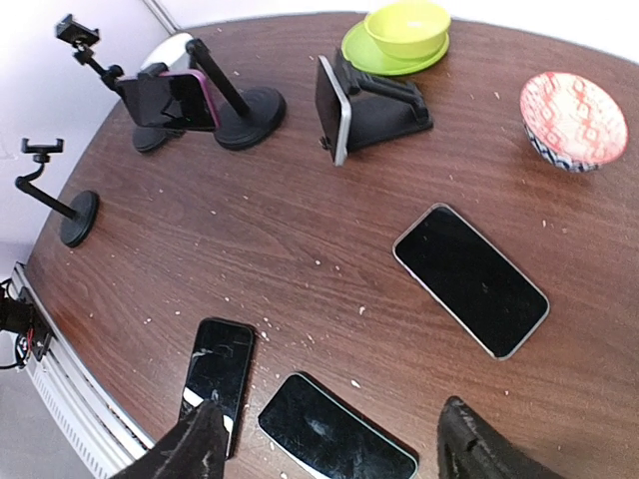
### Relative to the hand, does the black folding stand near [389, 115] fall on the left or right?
Right

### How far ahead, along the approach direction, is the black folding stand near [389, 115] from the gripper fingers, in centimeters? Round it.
34 centimeters

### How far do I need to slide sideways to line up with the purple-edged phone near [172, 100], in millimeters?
Left: 158 millimeters

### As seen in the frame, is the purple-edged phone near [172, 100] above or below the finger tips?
Above

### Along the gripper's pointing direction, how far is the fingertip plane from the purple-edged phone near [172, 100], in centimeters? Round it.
27 centimeters

